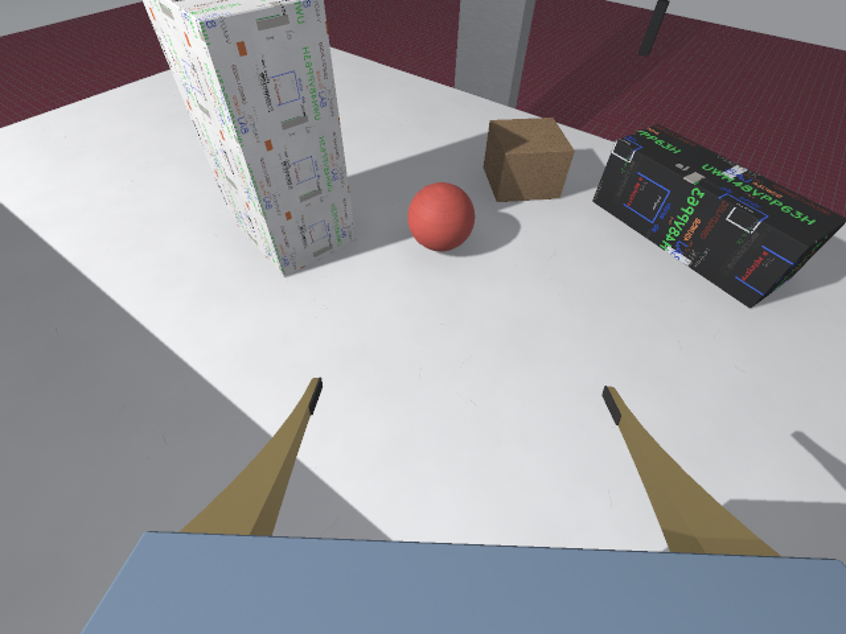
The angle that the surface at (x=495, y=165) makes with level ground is 90 deg.
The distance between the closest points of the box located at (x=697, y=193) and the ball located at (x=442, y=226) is 164 mm.
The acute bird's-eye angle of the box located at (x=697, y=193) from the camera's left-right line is 57 deg.
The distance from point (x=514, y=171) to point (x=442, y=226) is 133 mm.
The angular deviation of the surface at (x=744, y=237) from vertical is 0 deg.
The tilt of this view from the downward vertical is 39 deg.
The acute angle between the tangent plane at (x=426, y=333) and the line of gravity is 90 deg.
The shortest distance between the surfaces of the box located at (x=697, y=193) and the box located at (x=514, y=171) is 37 mm.
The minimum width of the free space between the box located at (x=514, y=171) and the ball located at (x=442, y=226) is 66 mm.
